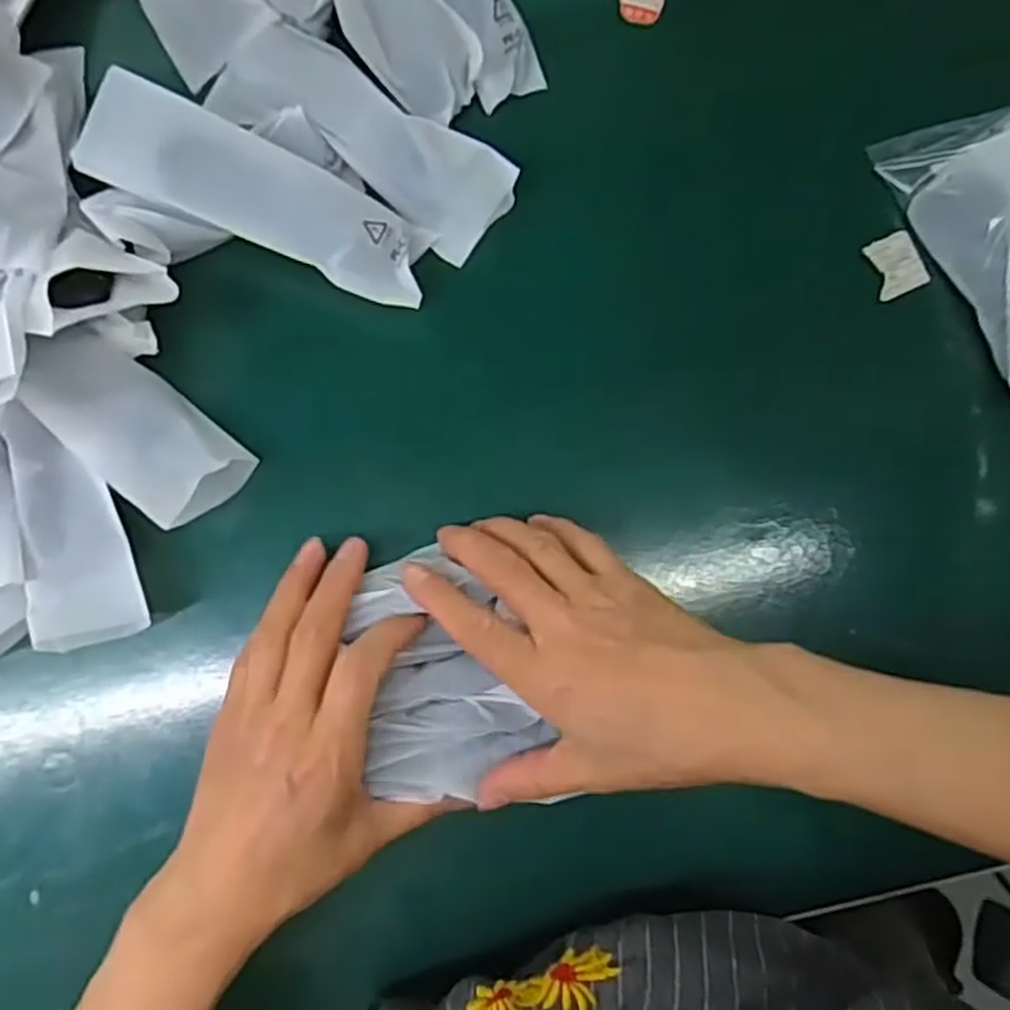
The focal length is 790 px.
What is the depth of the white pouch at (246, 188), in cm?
35.9
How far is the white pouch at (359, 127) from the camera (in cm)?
37.8
